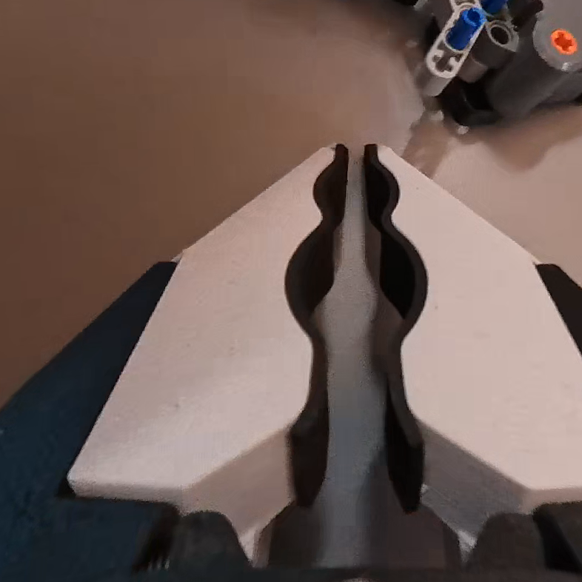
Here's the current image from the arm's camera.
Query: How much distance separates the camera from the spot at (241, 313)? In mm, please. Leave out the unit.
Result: 88
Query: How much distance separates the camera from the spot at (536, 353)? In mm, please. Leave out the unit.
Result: 78
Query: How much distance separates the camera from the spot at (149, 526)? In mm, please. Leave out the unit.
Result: 66
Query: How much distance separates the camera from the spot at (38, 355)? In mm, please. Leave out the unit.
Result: 153
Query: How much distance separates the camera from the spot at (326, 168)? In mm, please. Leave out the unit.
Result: 118
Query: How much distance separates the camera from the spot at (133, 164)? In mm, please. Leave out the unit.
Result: 156
